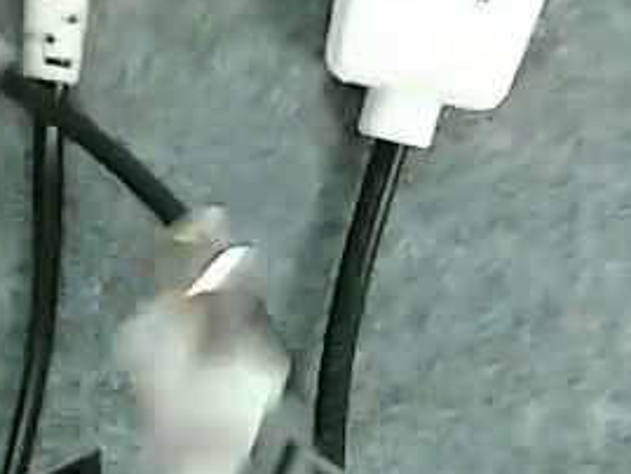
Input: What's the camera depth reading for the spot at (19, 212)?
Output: 18.7 centimeters or so.
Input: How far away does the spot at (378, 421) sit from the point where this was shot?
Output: It's about 18.9 centimeters away.
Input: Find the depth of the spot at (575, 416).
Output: About 18.8 centimeters from the camera.
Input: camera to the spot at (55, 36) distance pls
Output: Somewhere near 17.7 centimeters.
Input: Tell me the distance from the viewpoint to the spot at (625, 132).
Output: Roughly 18.5 centimeters from the viewpoint.
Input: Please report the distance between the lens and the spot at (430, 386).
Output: Somewhere near 18.8 centimeters.
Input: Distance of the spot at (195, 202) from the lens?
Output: The spot at (195, 202) sits about 18.6 centimeters away.
